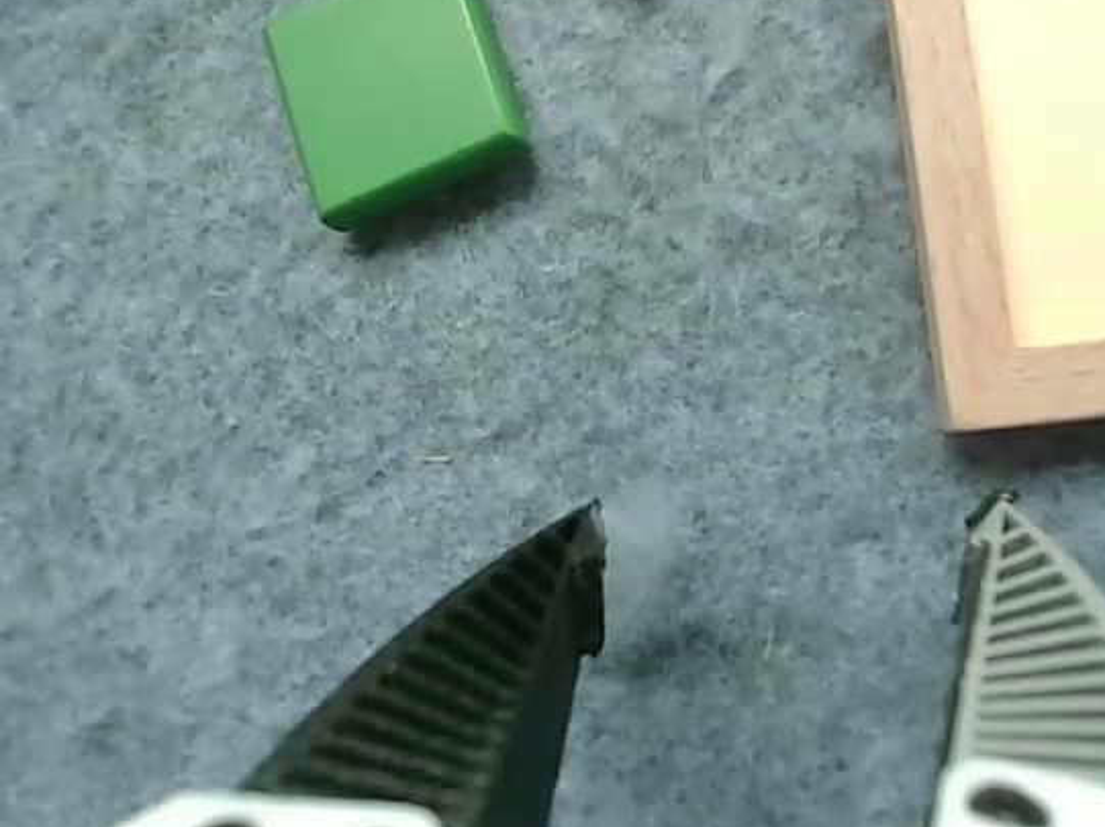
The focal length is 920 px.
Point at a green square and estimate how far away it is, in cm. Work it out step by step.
Position in the image: (395, 84)
Opposite edges: (292, 132), (499, 46)
Apparent size = √((499 − 292)² + (132 − 46)²) = 224 px
Real size ≈ 3.5 cm
Depth = focal length × real size / apparent size = 920 × 3.5 / 224 = 14.4 cm
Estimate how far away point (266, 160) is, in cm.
15.7
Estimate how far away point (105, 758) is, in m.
0.153
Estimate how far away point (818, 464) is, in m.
0.135
